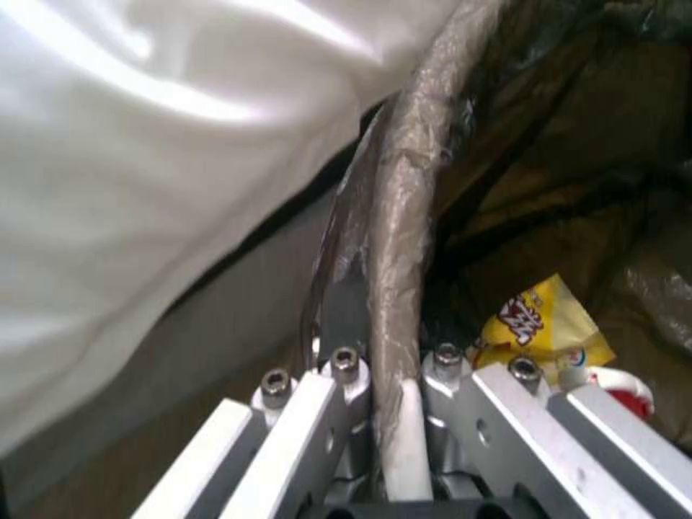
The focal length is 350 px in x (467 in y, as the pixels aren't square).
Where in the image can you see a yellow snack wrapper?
(540,325)

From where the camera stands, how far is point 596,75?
0.559 feet

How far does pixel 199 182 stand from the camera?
251mm

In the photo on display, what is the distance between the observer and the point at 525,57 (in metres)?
0.15

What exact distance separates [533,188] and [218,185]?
0.22 metres

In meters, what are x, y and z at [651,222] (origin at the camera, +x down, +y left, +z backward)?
(-0.020, -0.210, -0.238)

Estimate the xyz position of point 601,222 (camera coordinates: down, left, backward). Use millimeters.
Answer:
(-21, -182, -246)

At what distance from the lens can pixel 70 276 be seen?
22.8cm

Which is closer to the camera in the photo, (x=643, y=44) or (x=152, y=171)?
(x=643, y=44)

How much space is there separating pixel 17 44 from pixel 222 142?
10.8 centimetres

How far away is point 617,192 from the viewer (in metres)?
0.24

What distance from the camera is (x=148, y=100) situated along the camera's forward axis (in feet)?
0.68

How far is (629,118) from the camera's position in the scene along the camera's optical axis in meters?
0.19

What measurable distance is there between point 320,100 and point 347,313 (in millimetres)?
227

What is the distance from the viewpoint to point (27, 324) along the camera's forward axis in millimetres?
227

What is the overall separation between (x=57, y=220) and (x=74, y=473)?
16.12 inches

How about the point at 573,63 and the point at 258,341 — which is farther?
the point at 258,341

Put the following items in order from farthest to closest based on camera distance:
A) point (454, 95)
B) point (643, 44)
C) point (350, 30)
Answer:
point (350, 30), point (643, 44), point (454, 95)
